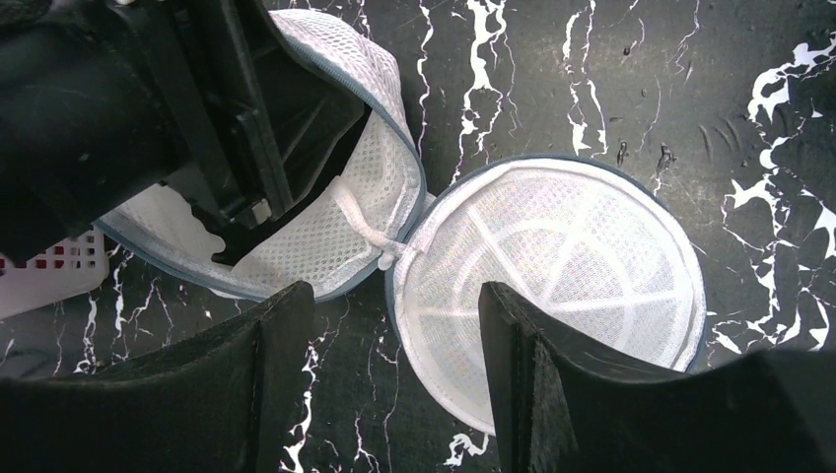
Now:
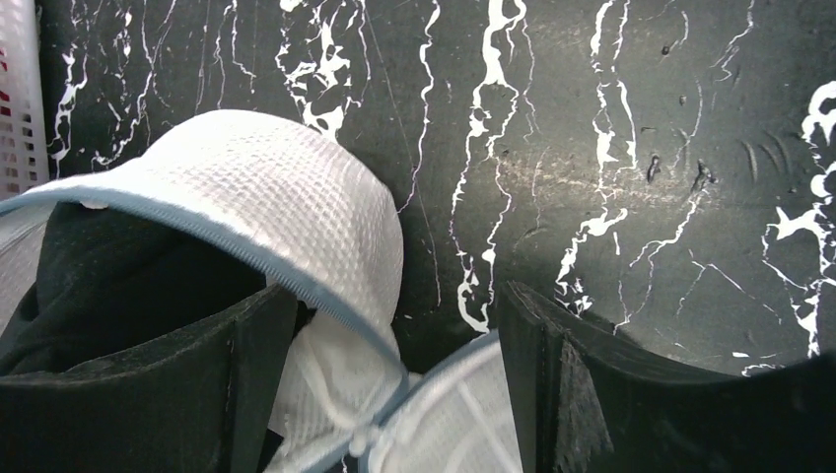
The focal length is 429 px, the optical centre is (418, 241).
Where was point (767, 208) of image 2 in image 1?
[723, 181]
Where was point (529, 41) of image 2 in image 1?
[510, 51]
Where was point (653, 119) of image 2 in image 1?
[619, 110]
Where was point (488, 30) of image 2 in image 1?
[474, 43]
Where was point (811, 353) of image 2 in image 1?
[772, 308]
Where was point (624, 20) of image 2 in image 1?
[590, 28]
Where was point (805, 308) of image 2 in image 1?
[764, 268]
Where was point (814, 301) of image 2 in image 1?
[771, 260]
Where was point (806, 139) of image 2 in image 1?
[752, 119]
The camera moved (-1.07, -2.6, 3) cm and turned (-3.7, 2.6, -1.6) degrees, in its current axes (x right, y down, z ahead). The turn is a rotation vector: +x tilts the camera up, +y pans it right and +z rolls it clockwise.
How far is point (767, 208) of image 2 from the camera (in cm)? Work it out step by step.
In image 1: (723, 181)
Lens distortion: small
Corrected for the turn = (723, 181) rotated by (3.7, -2.6, 1.6) degrees = (699, 163)
Shift in x = 699 - 767 = -68 px
Pixels from centre = 699 - 418 = 281 px
Depth = (focal length * move right - pixels from centre * move ahead) / shift = (429 * (-1.07) - 281 * 3) / (-68) = (-459.03 - 843) / (-68) = -1302.03 / (-68) = 19.1 cm
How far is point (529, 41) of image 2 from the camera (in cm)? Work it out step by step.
In image 1: (510, 51)
Lens distortion: small
Corrected for the turn = (510, 51) rotated by (3.7, -2.6, 1.6) degrees = (498, 21)
Shift in x = 498 - 529 = -31 px
Pixels from centre = 498 - 418 = 80 px
Depth = (focal length * move right - pixels from centre * move ahead) / shift = (429 * (-1.07) - 80 * 3) / (-31) = (-459.03 - 240) / (-31) = -699.03 / (-31) = 22.5 cm
